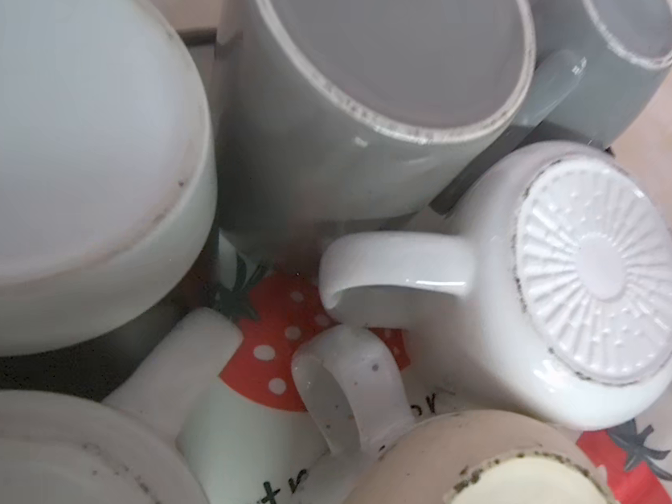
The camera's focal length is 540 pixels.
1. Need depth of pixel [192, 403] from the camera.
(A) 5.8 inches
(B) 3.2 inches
A
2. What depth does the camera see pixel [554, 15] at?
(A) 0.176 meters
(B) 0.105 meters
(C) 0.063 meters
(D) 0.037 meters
A
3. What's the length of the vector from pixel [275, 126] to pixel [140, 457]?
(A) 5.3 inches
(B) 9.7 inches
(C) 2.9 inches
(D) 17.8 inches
C
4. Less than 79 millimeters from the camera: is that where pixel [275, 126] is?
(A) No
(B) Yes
A
